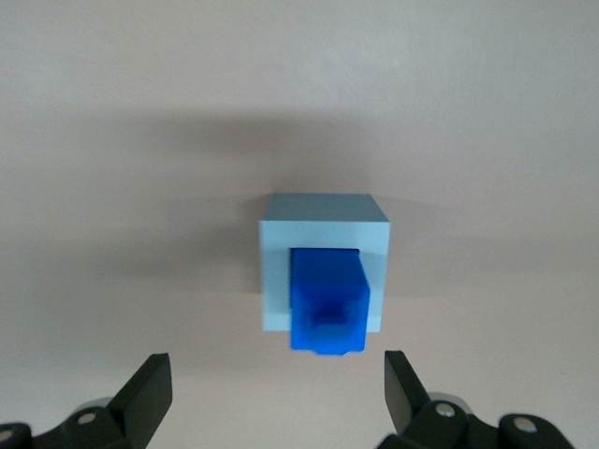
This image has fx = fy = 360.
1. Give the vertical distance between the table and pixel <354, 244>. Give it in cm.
7.8 centimetres
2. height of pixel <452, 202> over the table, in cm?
0.0 centimetres
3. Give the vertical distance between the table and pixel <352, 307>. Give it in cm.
13.4 centimetres
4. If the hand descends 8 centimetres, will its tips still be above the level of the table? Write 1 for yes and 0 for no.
1
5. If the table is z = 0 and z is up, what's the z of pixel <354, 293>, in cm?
13.2 centimetres
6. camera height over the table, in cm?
31.7 centimetres
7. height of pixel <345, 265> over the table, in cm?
10.4 centimetres
